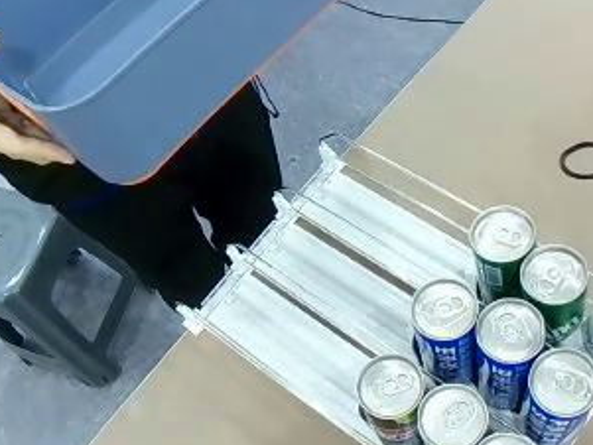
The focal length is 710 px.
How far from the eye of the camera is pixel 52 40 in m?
0.571

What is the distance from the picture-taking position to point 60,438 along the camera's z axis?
1667mm

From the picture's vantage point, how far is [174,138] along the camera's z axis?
0.497 metres

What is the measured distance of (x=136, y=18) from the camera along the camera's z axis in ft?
1.910

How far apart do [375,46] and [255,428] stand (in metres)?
1.681

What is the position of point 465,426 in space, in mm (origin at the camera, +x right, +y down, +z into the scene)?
(121, 146, 484)

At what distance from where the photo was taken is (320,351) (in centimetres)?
66.9

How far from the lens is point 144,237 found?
38.02 inches

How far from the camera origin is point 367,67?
209.0cm

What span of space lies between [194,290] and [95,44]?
0.628 metres

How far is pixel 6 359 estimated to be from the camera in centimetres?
181.5

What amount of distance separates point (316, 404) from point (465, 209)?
0.250 meters

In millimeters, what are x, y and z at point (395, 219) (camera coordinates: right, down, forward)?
(100, -3, 720)

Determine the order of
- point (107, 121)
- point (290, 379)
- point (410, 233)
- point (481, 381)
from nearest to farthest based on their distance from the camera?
point (107, 121)
point (481, 381)
point (290, 379)
point (410, 233)

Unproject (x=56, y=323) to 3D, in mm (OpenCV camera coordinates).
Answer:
(-537, 219, 1505)

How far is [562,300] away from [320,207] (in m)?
0.311

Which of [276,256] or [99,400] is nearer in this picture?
[276,256]

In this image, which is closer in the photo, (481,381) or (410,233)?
(481,381)

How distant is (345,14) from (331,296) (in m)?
1.716

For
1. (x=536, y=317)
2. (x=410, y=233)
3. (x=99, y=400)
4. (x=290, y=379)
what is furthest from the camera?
(x=99, y=400)

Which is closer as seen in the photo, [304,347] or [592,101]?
[304,347]

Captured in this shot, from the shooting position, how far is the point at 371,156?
2.531 feet

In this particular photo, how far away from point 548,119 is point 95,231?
1.950 feet
